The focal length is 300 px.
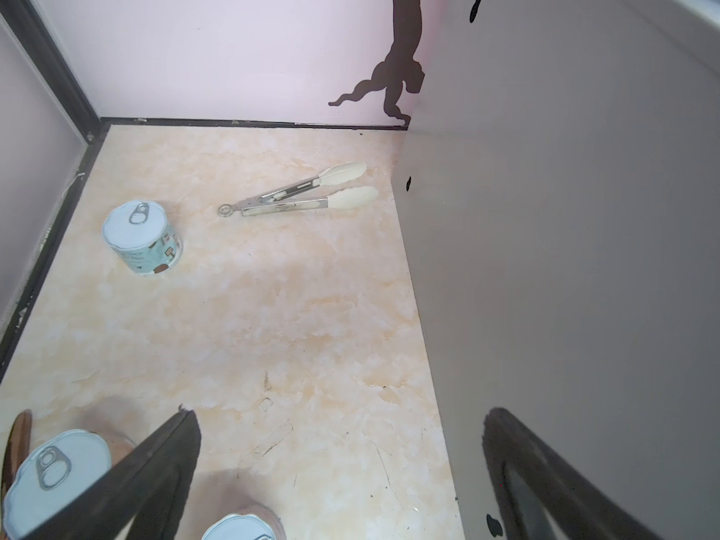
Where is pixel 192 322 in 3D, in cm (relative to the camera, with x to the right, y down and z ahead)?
(-21.6, 6.3, 37.4)

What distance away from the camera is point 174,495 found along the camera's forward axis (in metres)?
0.082

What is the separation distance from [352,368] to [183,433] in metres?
0.307

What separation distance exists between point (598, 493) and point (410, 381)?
33.1 cm

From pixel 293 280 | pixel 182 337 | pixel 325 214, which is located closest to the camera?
pixel 182 337

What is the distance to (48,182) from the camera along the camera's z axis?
1.470ft

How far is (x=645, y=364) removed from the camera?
0.519ft

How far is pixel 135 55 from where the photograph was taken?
0.469m

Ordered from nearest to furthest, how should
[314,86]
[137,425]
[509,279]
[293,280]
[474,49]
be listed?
[509,279], [474,49], [137,425], [293,280], [314,86]

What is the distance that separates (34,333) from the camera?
336 millimetres

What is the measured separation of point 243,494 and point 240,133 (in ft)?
1.745

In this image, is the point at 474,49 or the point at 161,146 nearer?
the point at 474,49

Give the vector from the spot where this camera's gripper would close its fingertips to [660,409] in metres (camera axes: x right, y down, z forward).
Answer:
(0.146, 0.013, 0.057)

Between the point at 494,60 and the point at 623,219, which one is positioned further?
the point at 494,60

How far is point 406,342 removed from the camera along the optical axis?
1.351ft

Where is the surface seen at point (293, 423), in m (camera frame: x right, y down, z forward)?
(-0.076, 0.161, 0.343)

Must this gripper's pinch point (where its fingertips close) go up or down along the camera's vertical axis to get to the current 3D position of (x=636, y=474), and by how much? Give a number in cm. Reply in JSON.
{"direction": "down", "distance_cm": 4.8}

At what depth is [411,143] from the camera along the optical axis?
0.450 m

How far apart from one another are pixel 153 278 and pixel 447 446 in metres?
0.419

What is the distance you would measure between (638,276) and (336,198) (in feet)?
1.274

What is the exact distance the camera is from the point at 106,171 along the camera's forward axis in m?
0.462

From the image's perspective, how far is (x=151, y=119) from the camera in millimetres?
547

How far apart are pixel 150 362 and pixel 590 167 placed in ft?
1.453

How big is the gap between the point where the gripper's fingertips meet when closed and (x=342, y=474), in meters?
0.281

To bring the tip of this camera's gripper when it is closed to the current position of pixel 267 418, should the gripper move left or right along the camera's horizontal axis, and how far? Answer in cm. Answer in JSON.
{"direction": "left", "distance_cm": 9.7}

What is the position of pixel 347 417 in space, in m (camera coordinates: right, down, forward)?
(-0.016, 0.158, 0.355)

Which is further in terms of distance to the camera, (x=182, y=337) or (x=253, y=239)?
(x=253, y=239)
